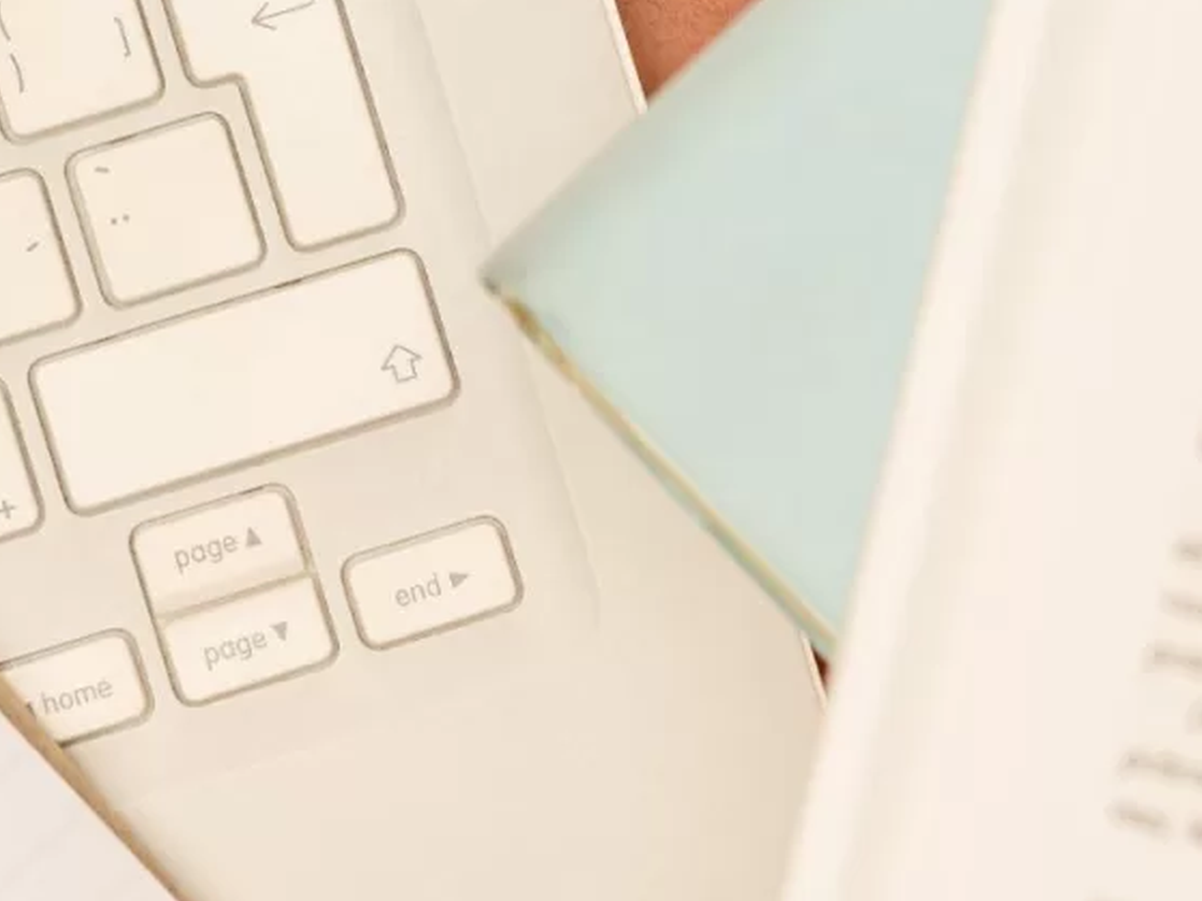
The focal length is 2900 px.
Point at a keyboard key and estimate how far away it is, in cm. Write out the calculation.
Pixel: (244, 381)
Opposite edges: (50, 439), (433, 323)
Size in pixels = sqrt((433 - 50)^2 + (439 - 323)^2) = 400 px
Real size: about 3.9 cm
Distance from the camera = focal length * real size / size in pixels = 2900 * 3.9 / 400 = 28.3 cm
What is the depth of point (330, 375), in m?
0.283
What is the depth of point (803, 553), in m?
0.263
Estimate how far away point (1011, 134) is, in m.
0.248
